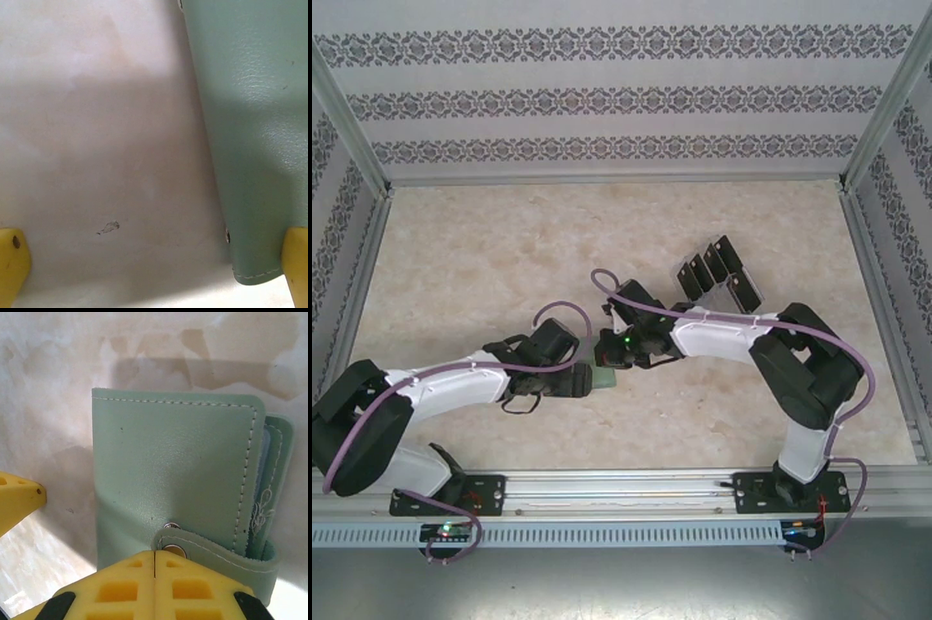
Query: What's the remaining forward stroke to the card holder seen at (x=294, y=95)? Measure in millimeters.
Result: Approx. 12 millimetres.
Query: Relative to the gripper, is the card holder seen at (x=294, y=95) on the left?
Result: No.
Query: For alignment with the card holder seen at (x=294, y=95), how much vertical motion in the tool frame does the gripper need? Measure in millimeters.
Result: Up 43 millimetres.
